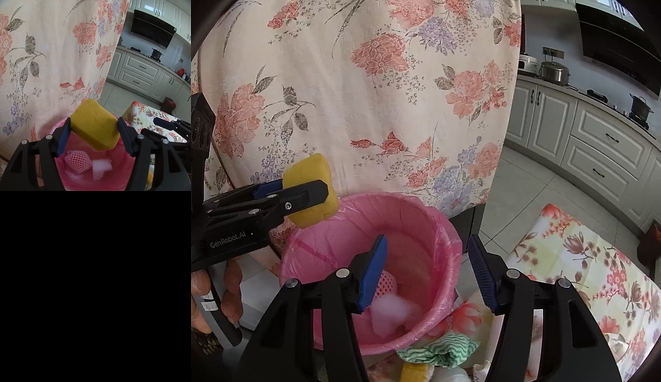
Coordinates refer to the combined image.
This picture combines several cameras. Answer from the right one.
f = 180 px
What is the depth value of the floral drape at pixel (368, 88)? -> Around 228 millimetres
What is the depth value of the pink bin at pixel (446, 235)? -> Around 213 millimetres
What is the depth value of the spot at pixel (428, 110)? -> Around 308 millimetres
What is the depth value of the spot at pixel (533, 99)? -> Around 1226 millimetres
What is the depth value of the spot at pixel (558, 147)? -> Around 1239 millimetres
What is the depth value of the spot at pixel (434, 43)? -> Around 239 millimetres
